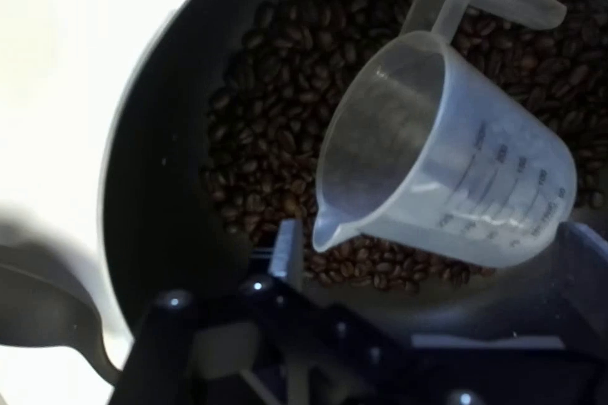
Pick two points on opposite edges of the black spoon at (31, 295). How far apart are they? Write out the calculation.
Real span ~ 4.9 cm
Opposite edges: (17, 346), (44, 253)
Span in the image = sqrt((44 - 17)**2 + (346 - 253)**2) = 97 px
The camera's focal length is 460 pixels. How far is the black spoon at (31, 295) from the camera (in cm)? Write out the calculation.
Depth = focal length * real span / span in the image = 460 * 4.9 / 97 = 23.2 cm
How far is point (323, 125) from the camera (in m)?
0.218
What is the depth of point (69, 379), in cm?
30.0
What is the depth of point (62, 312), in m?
0.253
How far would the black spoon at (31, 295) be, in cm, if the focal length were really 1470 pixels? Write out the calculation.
Depth = focal length * real span / span in the image = 1470 * 4.9 / 97 = 74.3 cm
